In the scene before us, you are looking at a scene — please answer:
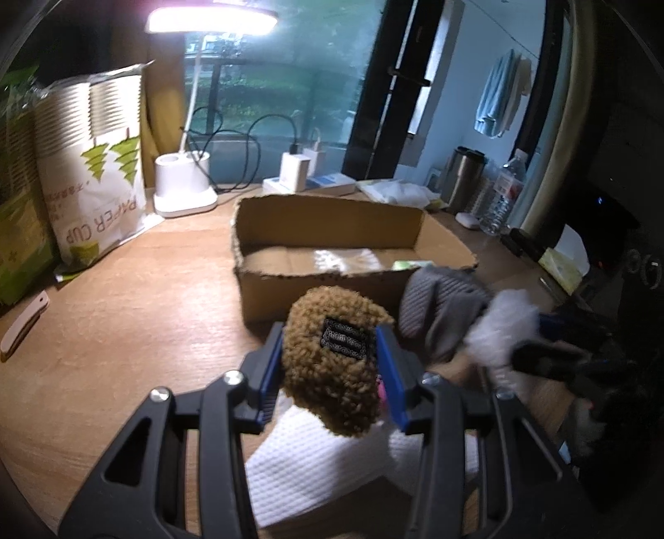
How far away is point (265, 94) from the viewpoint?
0.45 m

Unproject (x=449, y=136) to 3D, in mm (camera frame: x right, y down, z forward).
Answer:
(1196, -1310, 2082)

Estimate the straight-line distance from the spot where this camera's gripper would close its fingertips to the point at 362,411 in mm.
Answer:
49

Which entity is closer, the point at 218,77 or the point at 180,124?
the point at 180,124

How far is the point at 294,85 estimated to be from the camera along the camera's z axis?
0.46m

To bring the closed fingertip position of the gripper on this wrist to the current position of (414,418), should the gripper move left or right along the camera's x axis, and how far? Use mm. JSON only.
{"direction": "right", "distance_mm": 26}

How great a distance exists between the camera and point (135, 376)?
5.59 inches

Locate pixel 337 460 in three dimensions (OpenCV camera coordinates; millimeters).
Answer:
(5, 114, 118)

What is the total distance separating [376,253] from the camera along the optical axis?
344mm

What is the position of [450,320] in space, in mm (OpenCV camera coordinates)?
(86, 38, 163)

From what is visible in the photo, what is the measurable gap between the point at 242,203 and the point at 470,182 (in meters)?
0.52

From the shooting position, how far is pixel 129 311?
18.3 cm

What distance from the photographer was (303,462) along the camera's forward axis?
0.379ft

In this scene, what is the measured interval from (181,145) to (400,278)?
0.38 metres

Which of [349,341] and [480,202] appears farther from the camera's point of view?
[480,202]

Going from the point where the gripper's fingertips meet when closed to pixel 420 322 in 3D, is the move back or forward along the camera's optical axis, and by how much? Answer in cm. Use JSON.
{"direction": "forward", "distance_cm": 4.5}

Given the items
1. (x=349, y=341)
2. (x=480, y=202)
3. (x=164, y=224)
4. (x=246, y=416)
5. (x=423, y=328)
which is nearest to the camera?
(x=246, y=416)

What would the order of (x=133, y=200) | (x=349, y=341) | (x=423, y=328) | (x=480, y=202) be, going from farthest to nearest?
(x=480, y=202) → (x=133, y=200) → (x=423, y=328) → (x=349, y=341)

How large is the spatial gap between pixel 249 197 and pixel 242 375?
0.22m

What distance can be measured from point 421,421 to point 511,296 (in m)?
0.10

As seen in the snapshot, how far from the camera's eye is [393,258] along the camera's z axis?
0.35 metres

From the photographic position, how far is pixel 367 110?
547mm

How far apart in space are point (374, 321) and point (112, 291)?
0.843 feet

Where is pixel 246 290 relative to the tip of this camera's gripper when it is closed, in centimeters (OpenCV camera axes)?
(-6.2, -1.7, 5.4)

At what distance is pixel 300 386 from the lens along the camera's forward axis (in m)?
0.09

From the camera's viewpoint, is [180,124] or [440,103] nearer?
[180,124]

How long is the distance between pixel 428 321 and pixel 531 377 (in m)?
0.09
